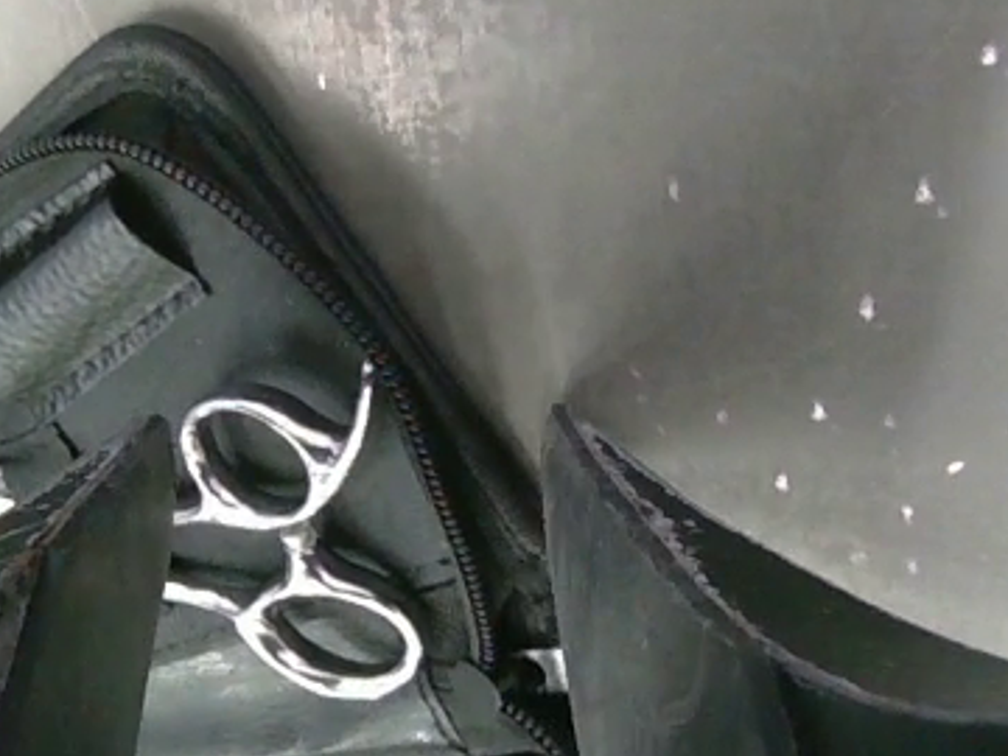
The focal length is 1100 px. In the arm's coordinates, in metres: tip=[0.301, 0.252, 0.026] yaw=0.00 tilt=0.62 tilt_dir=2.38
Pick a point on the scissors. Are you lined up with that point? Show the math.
Scissors: pixel (323, 446)
Spot straight below the gripper: (379, 419)
Gap right in the picture ≈ -0.009 m
Gap up in the picture ≈ -0.006 m
Picture right, in the arm's axes = (cos(yaw), sin(yaw)) = (cos(0.00), sin(0.00)) = (1.000, 0.000)
Picture up, in the arm's axes = (-sin(yaw), cos(yaw)) = (0.000, 1.000)
Move = gap right × picture right + gap up × picture up = -0.009 × (1.000, 0.000) + (-0.006) × (0.000, 1.000) = (-0.009, -0.006) m
Goal = tip + move = (0.301, 0.252) + (-0.009, -0.006) = (0.292, 0.246) m
Distance to move = √((-0.009)² + (-0.006)²) = 0.011 m
Lined up (within 0.02 m)? 0.011 < 0.02, so yes
